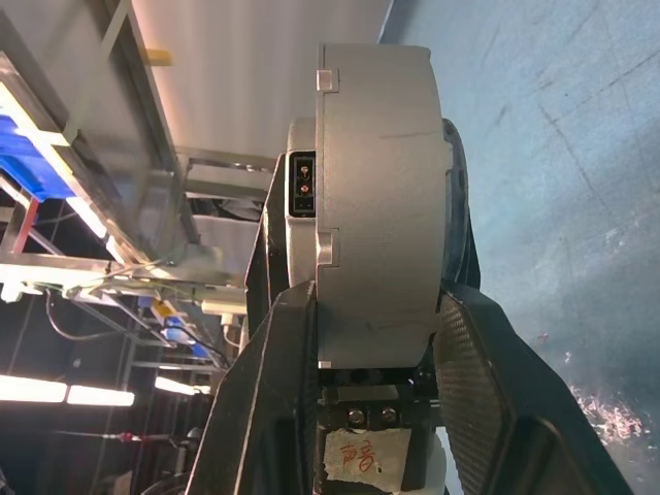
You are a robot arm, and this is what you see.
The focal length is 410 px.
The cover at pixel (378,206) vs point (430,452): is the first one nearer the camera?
yep
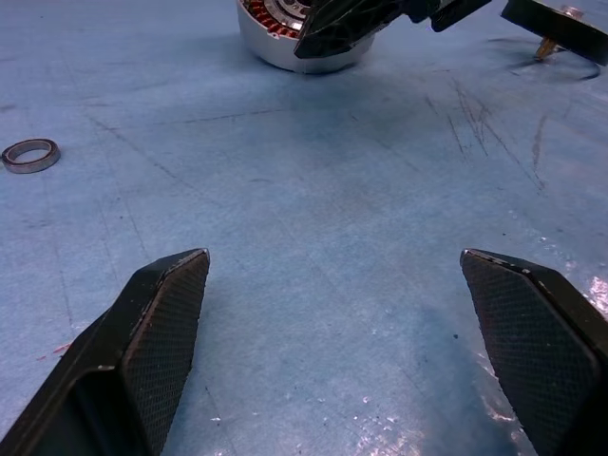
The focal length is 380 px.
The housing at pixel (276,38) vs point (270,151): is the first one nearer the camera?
nope
